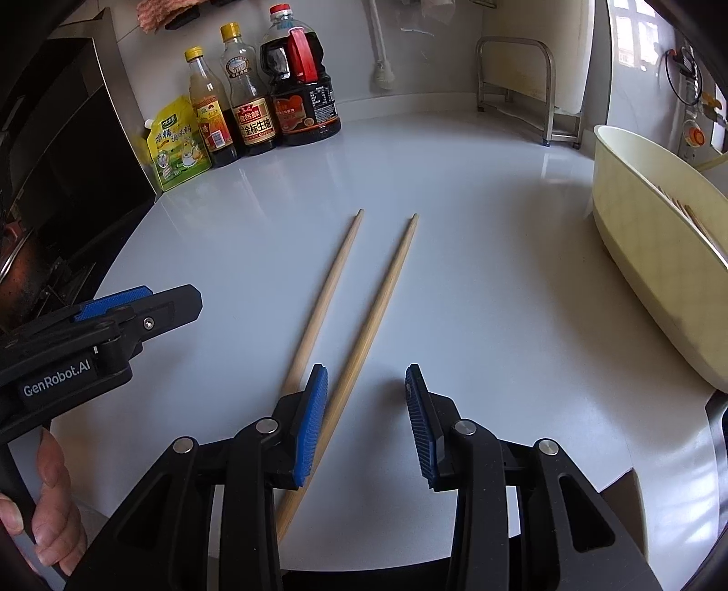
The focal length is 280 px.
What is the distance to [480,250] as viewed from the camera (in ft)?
0.572

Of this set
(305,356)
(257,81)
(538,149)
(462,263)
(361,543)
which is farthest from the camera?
(257,81)

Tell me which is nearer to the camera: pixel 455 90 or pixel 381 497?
pixel 381 497

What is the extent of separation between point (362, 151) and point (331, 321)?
0.861ft

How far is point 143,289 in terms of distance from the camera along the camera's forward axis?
0.457 feet

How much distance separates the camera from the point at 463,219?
19.8 cm

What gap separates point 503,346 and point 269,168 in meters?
0.362

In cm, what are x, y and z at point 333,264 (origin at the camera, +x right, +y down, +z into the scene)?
(-2.2, -3.1, 18.7)

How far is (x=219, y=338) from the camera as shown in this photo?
16.3 centimetres

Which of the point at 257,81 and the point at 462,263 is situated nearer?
the point at 462,263

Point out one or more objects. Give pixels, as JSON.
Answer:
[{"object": "pale yellow plastic basin", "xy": [655, 255]}]

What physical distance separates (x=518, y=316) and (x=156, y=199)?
0.600 m

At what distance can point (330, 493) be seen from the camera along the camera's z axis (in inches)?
3.95

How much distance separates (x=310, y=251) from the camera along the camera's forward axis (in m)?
0.201

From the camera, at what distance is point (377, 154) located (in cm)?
30.0

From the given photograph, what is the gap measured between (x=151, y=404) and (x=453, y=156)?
1.216 feet

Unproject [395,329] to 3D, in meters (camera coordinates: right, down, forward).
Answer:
(0.016, 0.010, 0.148)

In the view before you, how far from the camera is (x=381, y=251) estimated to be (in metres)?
0.188
